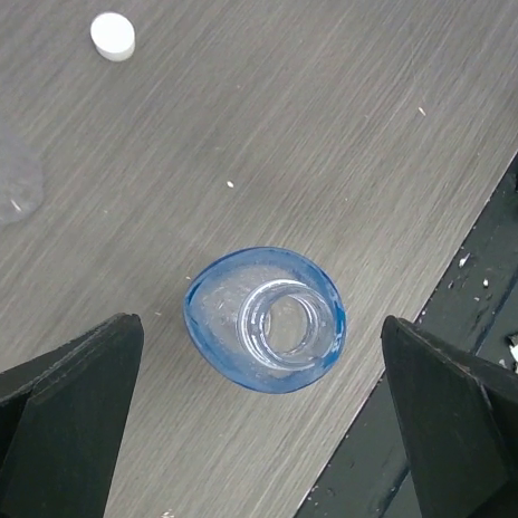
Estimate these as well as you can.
How far to go forward till I'm level with the white cap? About 26.5 cm
Left or right: where is the white cap relative to the jaws? Left
Quick one: depth of the bottle seen at <264, 312>? About 14.7 cm
How much left-right adjustment before the fingers are lined up with the bottle seen at <264, 312>? Right: 0.1 cm
